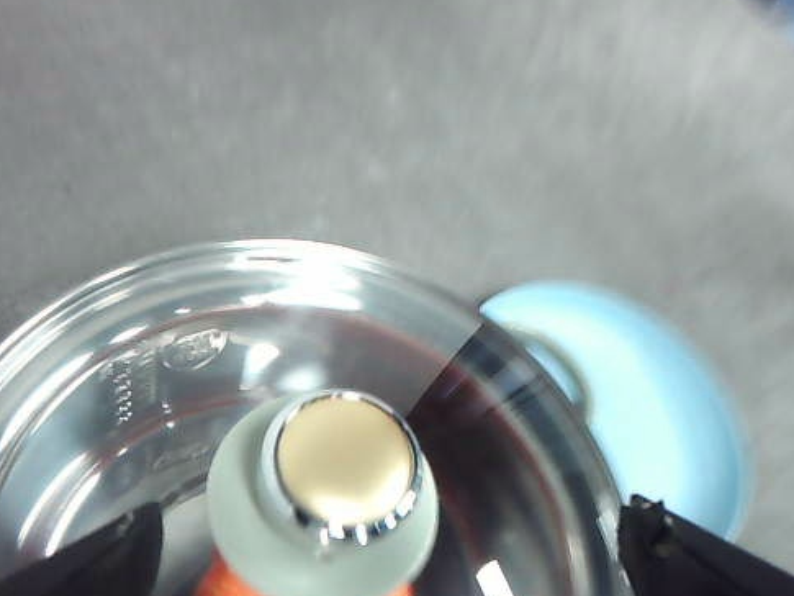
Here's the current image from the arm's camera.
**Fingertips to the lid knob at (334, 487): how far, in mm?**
About 69 millimetres

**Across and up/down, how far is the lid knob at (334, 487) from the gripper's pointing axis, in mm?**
Left 16 millimetres, down 27 millimetres

